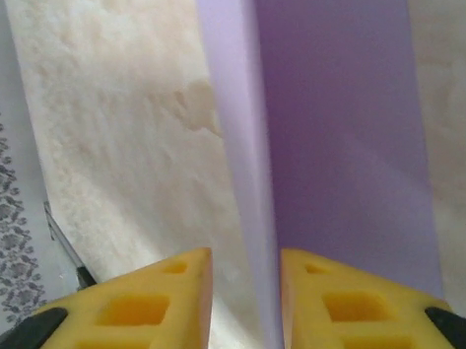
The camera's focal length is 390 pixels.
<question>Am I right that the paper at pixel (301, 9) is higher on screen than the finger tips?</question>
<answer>yes</answer>
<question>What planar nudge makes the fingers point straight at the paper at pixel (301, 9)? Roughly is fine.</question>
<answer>right 2 centimeters / up 5 centimeters</answer>
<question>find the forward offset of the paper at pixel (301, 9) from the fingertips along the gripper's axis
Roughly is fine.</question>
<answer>6 centimeters</answer>
